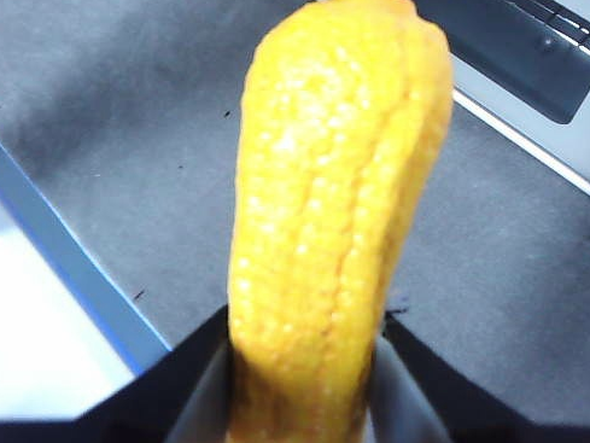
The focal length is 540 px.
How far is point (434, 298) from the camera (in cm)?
36.9
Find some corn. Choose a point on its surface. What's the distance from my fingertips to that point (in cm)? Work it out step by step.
Where the fingertips would meet: at (302, 319), depth ≈ 13.4 cm
Corn: at (329, 203), depth ≈ 9.2 cm
Ahead = object depth - fingertip depth = 9.2 - 13.4 = -4.2 cm
Right of the fingertips ≈ 0.5 cm
Down from the fingertips ≈ -2.8 cm
Total distance = √(ahead² + right² + down²) = √((-4.2)² + 0.5² + (-2.8)²) = 5.1 cm
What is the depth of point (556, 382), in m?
0.342
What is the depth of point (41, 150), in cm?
45.3
